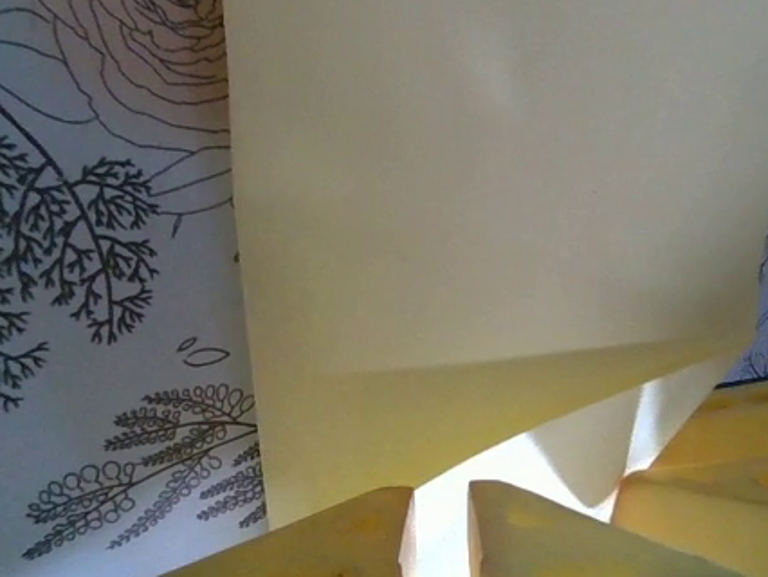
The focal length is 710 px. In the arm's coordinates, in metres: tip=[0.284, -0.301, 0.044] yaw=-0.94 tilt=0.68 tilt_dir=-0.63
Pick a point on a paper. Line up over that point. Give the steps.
Paper: at (518, 47)
Where the gripper would land: (343, 442)
Offset right in the picture ≈ 0.033 m
Offset up in the picture ≈ 0.061 m
Picture right, in the arm's axes = (cos(yaw), sin(yaw)) = (cos(-0.94), sin(-0.94)) = (0.590, -0.808)
Picture up, in the arm's axes = (-sin(yaw), cos(yaw)) = (0.808, 0.590)
Move = offset right × picture right + offset up × picture up = 0.033 × (0.590, -0.808) + 0.061 × (0.808, 0.590) = (0.069, 0.009) m
Target = tip + move = (0.284, -0.301) + (0.069, 0.009) = (0.353, -0.292) m
Length of the move = √(0.069² + 0.009²) = 0.070 m
Lined up before the move (within 0.02 m)? 0.070 ≥ 0.02, so no
